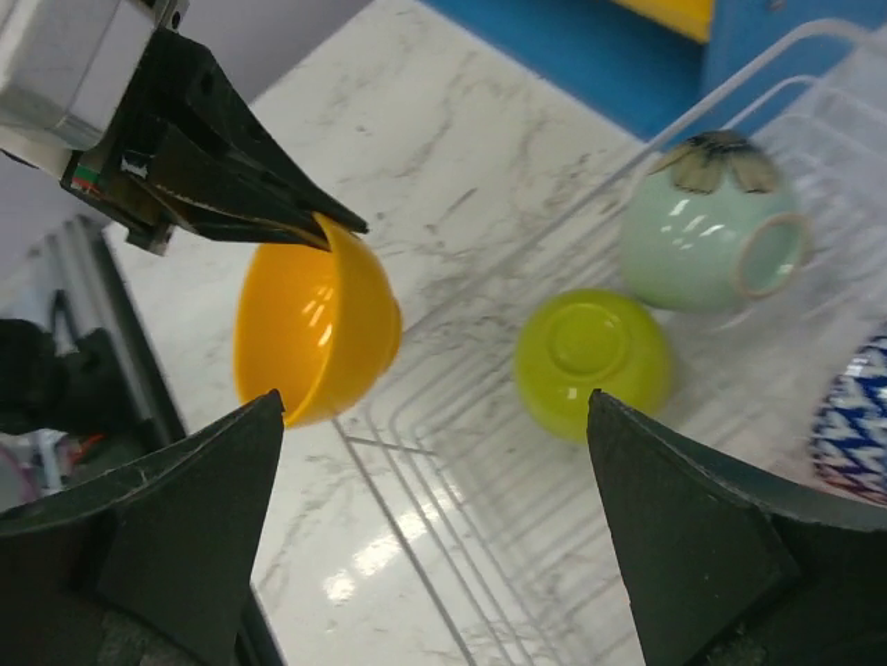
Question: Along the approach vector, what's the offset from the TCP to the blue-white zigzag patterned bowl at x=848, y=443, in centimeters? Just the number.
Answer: 4.8

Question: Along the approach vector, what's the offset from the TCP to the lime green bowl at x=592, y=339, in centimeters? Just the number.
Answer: 13.7

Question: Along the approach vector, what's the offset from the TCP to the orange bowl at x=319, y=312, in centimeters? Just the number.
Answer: 12.7

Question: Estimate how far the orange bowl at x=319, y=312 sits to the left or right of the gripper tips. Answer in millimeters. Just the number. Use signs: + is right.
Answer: -66

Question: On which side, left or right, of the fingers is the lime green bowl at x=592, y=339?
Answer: right

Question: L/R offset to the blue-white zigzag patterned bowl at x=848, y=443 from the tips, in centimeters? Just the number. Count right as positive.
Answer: 20.2

